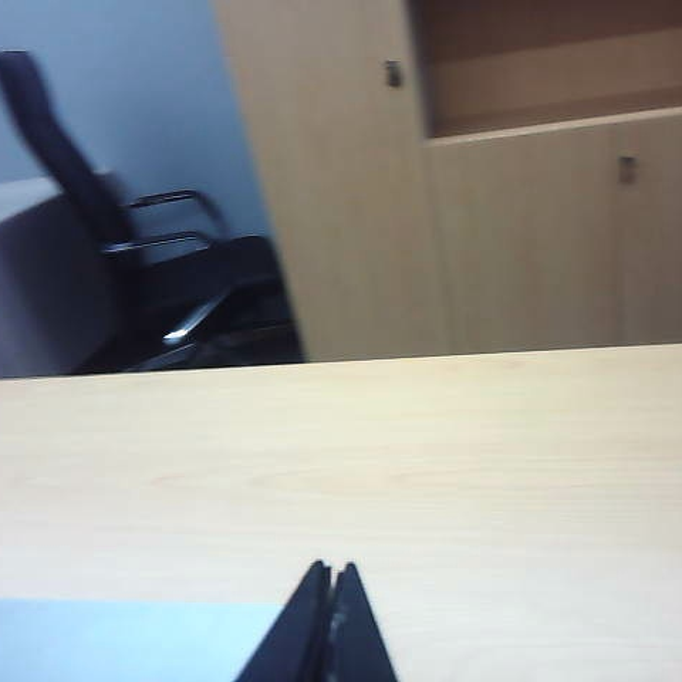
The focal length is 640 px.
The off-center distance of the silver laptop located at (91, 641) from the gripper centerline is 20.3 centimetres to the left.
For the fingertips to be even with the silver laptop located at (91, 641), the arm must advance 20.2 centimetres.
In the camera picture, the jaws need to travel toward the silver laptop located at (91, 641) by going down.
